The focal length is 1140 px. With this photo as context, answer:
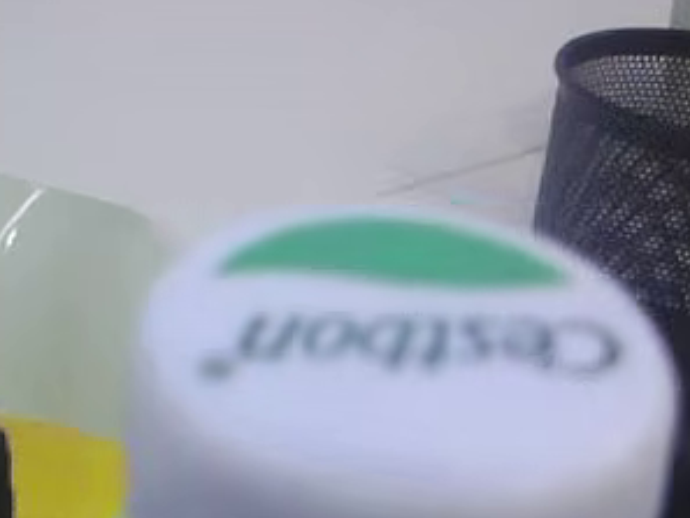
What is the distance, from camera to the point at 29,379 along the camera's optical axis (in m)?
0.315

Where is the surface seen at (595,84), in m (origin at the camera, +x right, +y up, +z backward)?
(0.077, 0.054, -0.352)

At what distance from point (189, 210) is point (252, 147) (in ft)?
0.209

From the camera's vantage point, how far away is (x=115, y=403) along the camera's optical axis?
28.9 cm

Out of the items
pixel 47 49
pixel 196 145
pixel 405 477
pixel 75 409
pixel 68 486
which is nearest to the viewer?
pixel 405 477

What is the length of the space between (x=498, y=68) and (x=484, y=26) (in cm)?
6.2

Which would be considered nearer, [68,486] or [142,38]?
[68,486]

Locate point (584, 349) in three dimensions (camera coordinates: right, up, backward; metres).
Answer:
(0.014, -0.005, -0.067)

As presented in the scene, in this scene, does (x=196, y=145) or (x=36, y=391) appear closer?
(x=36, y=391)

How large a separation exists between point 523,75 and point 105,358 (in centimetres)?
35.3

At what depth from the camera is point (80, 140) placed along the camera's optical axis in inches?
18.89

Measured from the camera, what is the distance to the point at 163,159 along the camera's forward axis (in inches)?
18.60

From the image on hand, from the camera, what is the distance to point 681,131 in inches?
11.28

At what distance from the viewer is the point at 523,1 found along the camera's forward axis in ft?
2.301

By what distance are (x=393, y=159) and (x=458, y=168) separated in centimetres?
2.8

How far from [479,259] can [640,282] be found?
0.248 metres

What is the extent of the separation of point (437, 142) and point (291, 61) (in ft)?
0.356

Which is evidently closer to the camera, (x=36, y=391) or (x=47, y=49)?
(x=36, y=391)

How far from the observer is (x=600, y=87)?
0.354m

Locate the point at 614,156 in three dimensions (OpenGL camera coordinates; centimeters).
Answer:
(7.0, 2.7, -30.0)

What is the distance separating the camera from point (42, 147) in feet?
1.542

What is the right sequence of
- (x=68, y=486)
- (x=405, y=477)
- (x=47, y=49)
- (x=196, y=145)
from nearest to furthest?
(x=405, y=477) < (x=68, y=486) < (x=196, y=145) < (x=47, y=49)

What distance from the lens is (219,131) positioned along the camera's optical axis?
50.2 centimetres
